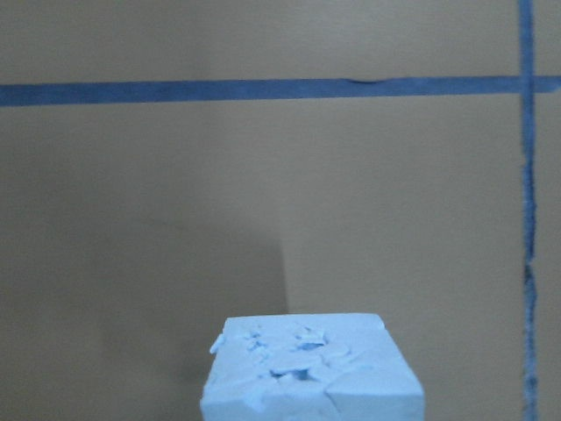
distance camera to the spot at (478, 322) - 9.4 inches
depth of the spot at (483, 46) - 9.3 inches
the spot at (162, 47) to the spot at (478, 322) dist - 9.1 inches
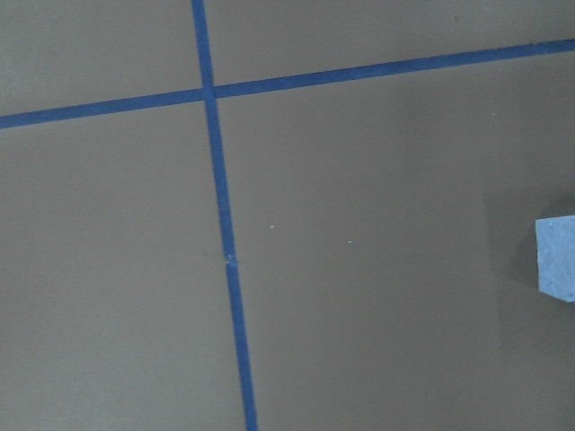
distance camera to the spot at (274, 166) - 13.6 inches
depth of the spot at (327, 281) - 13.8 inches
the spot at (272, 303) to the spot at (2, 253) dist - 8.9 inches
